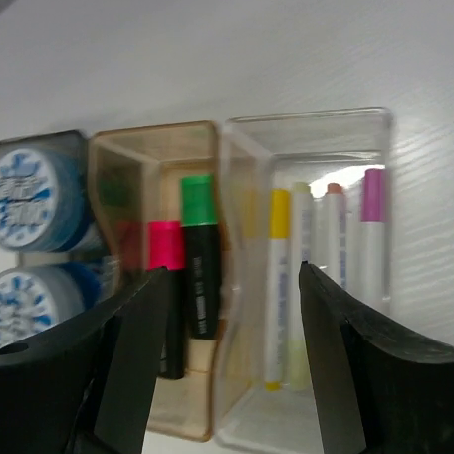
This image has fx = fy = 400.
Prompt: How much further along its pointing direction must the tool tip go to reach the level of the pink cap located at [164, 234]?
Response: approximately 7.8 cm

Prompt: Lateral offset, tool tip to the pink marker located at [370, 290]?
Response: 7.5 cm right

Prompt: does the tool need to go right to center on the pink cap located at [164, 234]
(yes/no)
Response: no

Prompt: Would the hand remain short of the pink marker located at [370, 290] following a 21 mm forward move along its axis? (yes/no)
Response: yes

